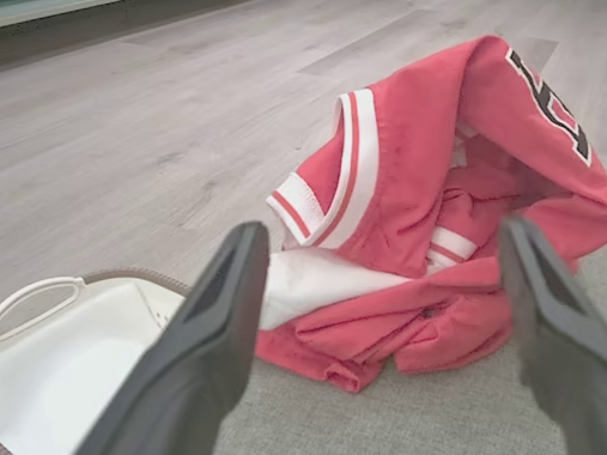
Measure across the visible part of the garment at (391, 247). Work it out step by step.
Real size: about 19.3 cm
Opposite edges: (270, 363), (555, 93)
Apparent size = sqrt((555 - 270)^2 + (363 - 93)^2) = 393 px
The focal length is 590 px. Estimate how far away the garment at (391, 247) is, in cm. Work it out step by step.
Distance = focal length * real size / apparent size = 590 * 19.3 / 393 = 29.0 cm
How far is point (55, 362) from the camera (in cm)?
64.1
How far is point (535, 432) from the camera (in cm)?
25.7
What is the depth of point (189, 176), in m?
1.239
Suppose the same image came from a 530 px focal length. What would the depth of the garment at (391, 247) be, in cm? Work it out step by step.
Distance = focal length * real size / apparent size = 530 * 19.3 / 393 = 26.0 cm
